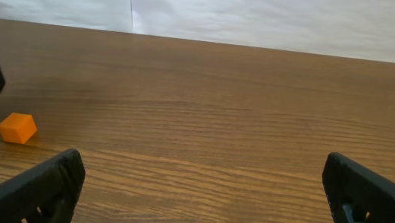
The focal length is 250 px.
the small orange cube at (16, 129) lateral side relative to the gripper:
left
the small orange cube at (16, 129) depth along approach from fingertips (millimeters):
164
